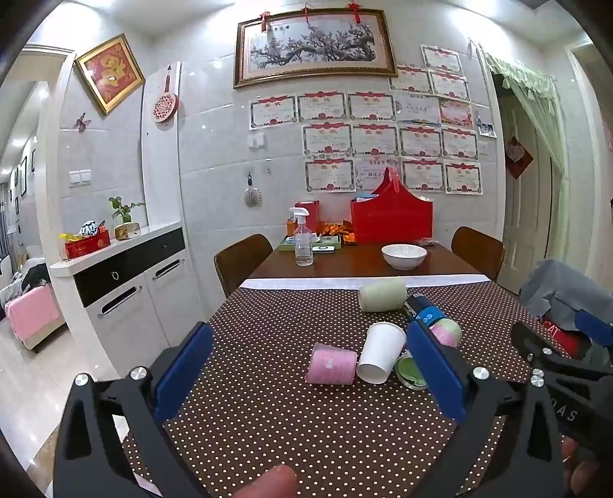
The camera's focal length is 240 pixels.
Query: i need the depth for the pink cup near (332, 364)
Result: 32.3 cm
Query: From this vantage point, how far off is point (235, 308)?
Result: 60.1 cm
Query: How far back from the lens is the dotted tablecloth near (268, 422)?
Result: 27.2 cm
Query: Does point (221, 289) or the white paper cup near (380, 353) sit farther from the camera?
Result: point (221, 289)
Query: Need depth of point (226, 152) from the camera.
Result: 127.2 cm
